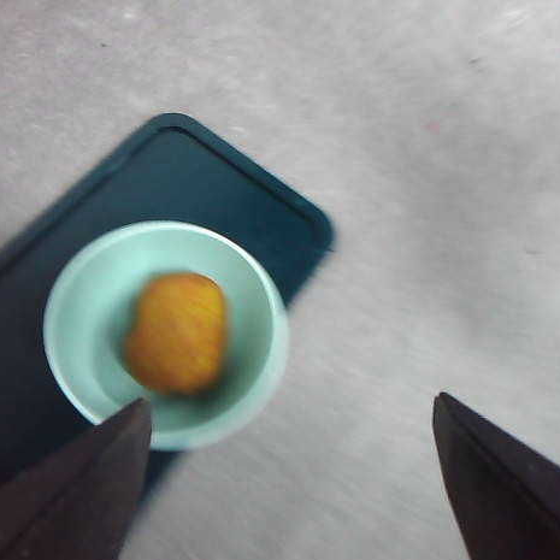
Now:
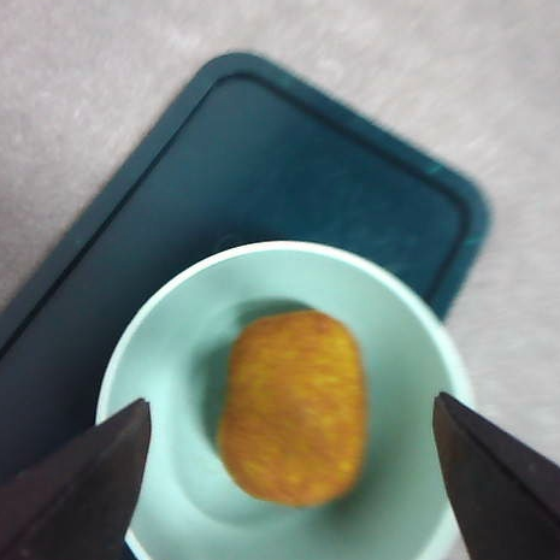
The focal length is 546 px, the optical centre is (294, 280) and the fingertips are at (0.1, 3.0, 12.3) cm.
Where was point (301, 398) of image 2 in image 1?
[181, 319]
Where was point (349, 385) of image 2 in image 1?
[214, 317]
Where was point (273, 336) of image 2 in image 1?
[169, 284]
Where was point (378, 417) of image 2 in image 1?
[234, 343]
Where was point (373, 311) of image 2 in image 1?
[237, 278]
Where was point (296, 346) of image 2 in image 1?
[183, 290]
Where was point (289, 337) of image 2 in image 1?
[179, 285]
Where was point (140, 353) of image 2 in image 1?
[79, 290]
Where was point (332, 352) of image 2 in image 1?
[206, 296]
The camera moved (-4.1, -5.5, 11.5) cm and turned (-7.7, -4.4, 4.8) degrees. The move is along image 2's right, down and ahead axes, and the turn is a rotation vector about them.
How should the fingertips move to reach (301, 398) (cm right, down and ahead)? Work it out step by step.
Match in image 1: (181, 319)
Lens distortion: small
Corrected for the turn = (181, 319) rotated by (7.7, 4.4, -4.8) degrees = (225, 253)
Shift in y = 253 - 398 = -145 px
Pixels from centre = 253 - 280 = -27 px
Depth = (focal length * move down - pixels from centre * move ahead) / shift = (546 * (-5.5) - (-27) * 11.5) / (-145) = (-3003 - (-310.5)) / (-145) = -2692.5 / (-145) = 18.6 cm
Right of the camera = (x - centre x) * depth / focal length = (301 - 294) * 18.6 / 546 = 0.2 cm
Down from the camera = (y - centre y) * depth / focal length = (398 - 280) * 18.6 / 546 = 4.0 cm
From the fingertips = (right, down, depth) - fingertips = (0.2, 4.0, 18.6) - (0.1, 3.0, 12.3) = (0.1, 1.0, 6.3) cm
Would the fingertips close on that exact spot? no
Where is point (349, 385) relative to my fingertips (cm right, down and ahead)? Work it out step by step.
Match in image 1: (214, 317)
Lens distortion: small
Corrected for the turn = (214, 317) rotated by (7.7, 4.4, -4.8) degrees = (257, 248)
Shift in y = 248 - 385 = -137 px
Pixels from centre = 248 - 280 = -32 px
Depth = (focal length * move down - pixels from centre * move ahead) / shift = (546 * (-5.5) - (-32) * 11.5) / (-137) = (-3003 - (-368)) / (-137) = -2635 / (-137) = 19.2 cm
Right of the camera = (x - centre x) * depth / focal length = (349 - 294) * 19.2 / 546 = 1.9 cm
Down from the camera = (y - centre y) * depth / focal length = (385 - 280) * 19.2 / 546 = 3.7 cm
From the fingertips = (right, down, depth) - fingertips = (1.9, 3.7, 19.2) - (0.1, 3.0, 12.3) = (1.8, 0.7, 6.9) cm
Would the fingertips close on that exact spot? no
